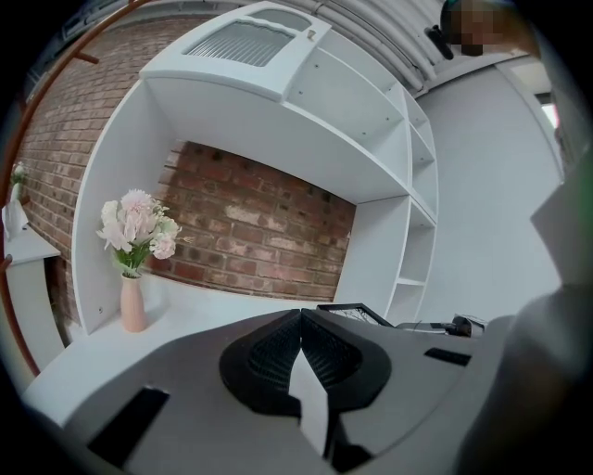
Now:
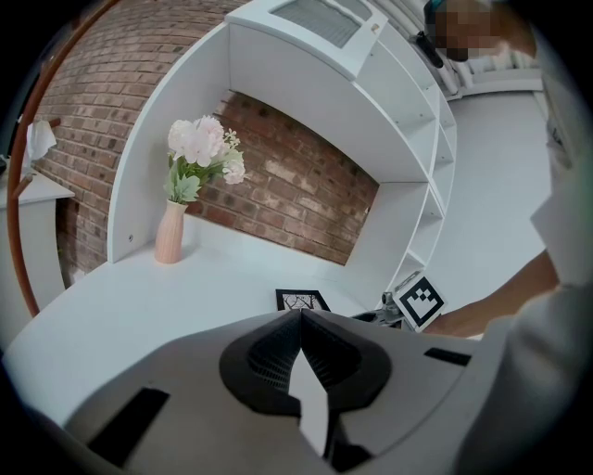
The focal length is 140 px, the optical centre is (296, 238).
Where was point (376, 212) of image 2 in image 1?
[358, 237]
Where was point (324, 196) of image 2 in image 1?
[297, 231]
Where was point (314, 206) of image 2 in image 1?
[287, 244]
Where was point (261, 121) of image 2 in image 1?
[215, 165]
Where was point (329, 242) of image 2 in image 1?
[312, 278]
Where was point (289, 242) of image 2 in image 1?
[266, 287]
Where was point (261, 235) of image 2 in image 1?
[234, 284]
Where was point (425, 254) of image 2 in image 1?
[422, 271]
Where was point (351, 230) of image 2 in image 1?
[335, 260]
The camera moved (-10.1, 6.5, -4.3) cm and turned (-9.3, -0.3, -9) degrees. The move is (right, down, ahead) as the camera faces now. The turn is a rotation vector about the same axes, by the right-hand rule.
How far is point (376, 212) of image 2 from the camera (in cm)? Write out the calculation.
Match in image 1: (358, 237)
Lens distortion: too large to triangulate
Depth by eye ~ 53.2 cm
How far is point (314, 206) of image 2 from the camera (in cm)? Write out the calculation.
Match in image 1: (287, 244)
Lens distortion: small
Corrected for the turn = (287, 244) rotated by (9.3, 0.3, 9) degrees = (289, 220)
Shift in x = 289 - 314 = -25 px
Pixels from centre = 289 - 296 = -7 px
Depth = (focal length * move right - pixels from centre * move ahead) / shift = (140 * (-10.1) - (-7) * (-4.3)) / (-25) = (-1414 - 30.1) / (-25) = -1444.1 / (-25) = 57.8 cm
